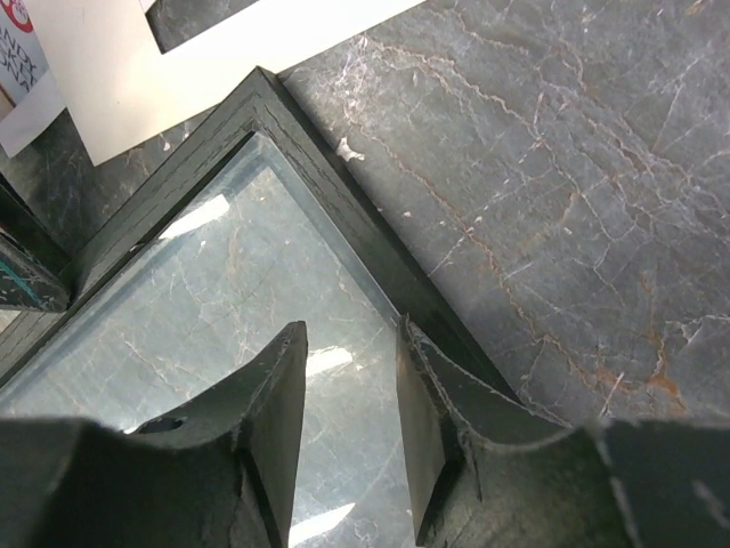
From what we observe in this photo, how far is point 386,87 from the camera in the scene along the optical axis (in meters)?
0.170

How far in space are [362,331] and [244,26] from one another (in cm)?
12.0

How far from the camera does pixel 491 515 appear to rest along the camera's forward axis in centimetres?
5.7

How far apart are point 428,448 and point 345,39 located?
0.141 meters

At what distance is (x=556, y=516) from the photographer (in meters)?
0.041

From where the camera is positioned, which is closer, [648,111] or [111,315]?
[648,111]

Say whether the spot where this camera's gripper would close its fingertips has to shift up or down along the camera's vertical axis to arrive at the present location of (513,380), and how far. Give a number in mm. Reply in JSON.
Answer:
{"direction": "down", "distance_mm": 21}

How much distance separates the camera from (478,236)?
17.1 cm

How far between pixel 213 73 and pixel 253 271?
7.6cm

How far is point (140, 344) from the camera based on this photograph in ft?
0.711

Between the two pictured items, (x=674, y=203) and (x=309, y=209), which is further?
(x=309, y=209)

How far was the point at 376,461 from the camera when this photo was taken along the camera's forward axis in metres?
0.198

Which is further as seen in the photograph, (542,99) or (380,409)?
(380,409)

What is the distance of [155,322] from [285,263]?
0.069 metres

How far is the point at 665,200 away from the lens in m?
0.155

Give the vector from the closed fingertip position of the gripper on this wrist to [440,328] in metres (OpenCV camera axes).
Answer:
(0.031, 0.002, 0.023)

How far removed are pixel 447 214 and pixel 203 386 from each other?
127 mm

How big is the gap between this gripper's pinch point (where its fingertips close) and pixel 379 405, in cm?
5.6

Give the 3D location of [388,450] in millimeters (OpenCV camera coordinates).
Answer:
(9, 70, 195)

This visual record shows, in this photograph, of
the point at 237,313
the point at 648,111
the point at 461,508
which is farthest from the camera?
the point at 237,313

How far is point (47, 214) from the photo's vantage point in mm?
217

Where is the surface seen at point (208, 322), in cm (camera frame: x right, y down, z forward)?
(-6.6, 2.0, 20.6)

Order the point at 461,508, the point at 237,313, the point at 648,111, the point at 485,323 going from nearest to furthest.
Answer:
the point at 461,508
the point at 648,111
the point at 485,323
the point at 237,313

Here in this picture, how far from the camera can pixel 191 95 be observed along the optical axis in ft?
0.616

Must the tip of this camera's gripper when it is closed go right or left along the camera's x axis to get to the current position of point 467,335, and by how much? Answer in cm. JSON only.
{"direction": "right", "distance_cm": 4.1}

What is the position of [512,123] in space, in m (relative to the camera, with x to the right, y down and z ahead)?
(0.048, -0.049, 0.162)

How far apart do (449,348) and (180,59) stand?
0.147 meters
